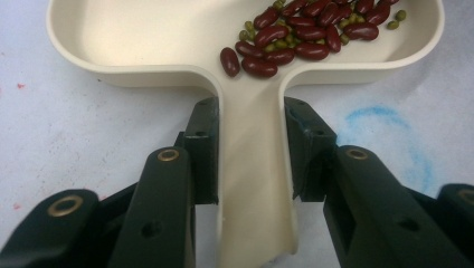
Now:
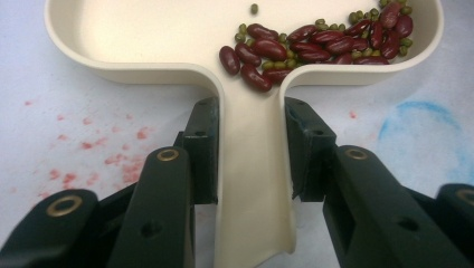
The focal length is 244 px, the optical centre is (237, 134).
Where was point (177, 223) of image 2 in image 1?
on the gripper
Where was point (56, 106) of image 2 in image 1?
[11, 194]
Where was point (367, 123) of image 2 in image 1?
hidden
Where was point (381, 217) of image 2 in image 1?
on the gripper
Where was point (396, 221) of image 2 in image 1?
on the gripper
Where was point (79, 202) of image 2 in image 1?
on the gripper
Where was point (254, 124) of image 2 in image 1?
moved
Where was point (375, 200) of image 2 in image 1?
on the gripper
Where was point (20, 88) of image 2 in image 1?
out of view
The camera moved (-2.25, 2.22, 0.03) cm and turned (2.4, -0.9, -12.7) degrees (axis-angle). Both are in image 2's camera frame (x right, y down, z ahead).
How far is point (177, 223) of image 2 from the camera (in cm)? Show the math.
Match in image 1: it moves with the camera, so can't triangulate
Depth by eye ≈ 4.4 cm
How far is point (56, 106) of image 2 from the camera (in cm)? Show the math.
Match in image 1: (11, 194)
Lens distortion: small
With the camera's turn undone = (11, 194) rotated by (-2.4, 0.9, 12.7) degrees = (8, 153)
Disparity in x = 8 − 56 = -48 px
Pixels from centre = 8 − 237 = -229 px
Depth = (focal length × move right − pixels from centre × move ahead) ÷ disparity = (244 × (-2.25) − (-229) × 0.03) ÷ (-48) = (-549 − (-6.87)) ÷ (-48) = -542.13 ÷ (-48) = 11.3 cm
